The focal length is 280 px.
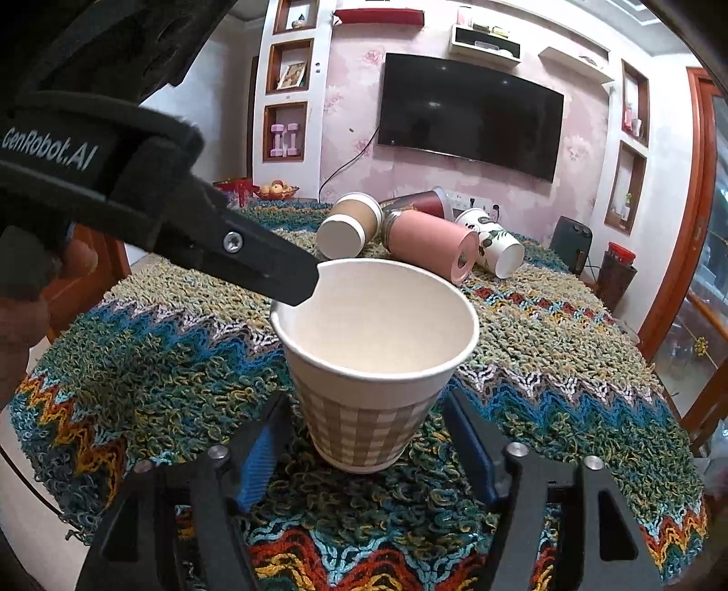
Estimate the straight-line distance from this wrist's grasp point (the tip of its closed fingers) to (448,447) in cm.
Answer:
5.5

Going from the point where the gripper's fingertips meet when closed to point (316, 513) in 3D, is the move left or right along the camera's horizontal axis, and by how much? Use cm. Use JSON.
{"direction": "left", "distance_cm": 2.5}

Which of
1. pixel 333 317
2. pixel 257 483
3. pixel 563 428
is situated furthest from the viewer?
pixel 563 428

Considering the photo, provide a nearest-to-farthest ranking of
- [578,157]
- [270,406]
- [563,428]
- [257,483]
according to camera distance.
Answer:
[257,483] < [270,406] < [563,428] < [578,157]

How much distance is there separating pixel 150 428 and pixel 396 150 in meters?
1.69

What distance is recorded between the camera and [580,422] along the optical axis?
150mm

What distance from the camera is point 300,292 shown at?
0.09 meters

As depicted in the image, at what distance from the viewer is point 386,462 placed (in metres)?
0.12

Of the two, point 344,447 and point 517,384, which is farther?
point 517,384

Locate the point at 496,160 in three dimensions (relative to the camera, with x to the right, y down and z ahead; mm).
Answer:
(727, -916, 1289)

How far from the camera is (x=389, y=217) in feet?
1.05

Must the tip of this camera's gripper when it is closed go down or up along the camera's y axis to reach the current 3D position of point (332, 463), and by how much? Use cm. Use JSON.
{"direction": "down", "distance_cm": 3.2}

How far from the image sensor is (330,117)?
4.409 ft

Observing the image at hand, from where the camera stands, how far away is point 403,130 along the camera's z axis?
1.30 meters

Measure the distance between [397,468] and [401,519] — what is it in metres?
0.03

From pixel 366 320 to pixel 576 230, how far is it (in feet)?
5.49

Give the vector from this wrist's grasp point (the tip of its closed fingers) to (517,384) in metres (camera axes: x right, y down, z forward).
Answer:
(0.107, 0.010, 0.052)

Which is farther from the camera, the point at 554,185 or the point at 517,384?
the point at 554,185

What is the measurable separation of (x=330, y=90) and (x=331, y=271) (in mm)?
1769

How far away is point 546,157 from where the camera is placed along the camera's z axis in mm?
1194

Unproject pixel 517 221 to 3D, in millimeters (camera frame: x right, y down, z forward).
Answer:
(930, -622, 1503)

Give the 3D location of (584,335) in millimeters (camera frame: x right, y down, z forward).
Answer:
(235, 15, 239)

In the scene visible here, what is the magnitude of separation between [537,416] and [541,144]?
1727mm

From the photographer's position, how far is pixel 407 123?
1.27 metres

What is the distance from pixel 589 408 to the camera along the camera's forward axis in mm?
160

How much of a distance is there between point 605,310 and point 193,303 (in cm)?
51.1

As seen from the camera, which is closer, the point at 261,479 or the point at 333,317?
the point at 261,479
